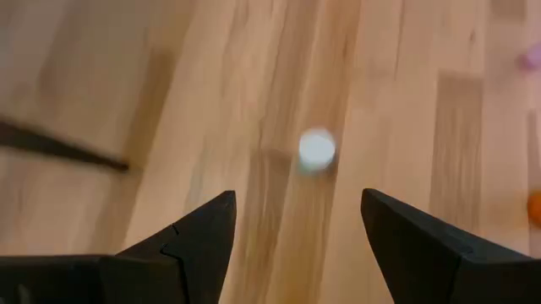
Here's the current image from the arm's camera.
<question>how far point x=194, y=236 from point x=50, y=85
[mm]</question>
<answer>303</answer>
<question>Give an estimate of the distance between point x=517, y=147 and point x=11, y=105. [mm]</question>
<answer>497</answer>
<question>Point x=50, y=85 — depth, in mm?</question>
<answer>272</answer>
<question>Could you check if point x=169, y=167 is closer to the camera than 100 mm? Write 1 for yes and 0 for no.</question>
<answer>0</answer>
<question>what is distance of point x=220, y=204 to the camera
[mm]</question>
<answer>89</answer>
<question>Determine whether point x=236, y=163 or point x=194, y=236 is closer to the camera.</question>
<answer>point x=194, y=236</answer>
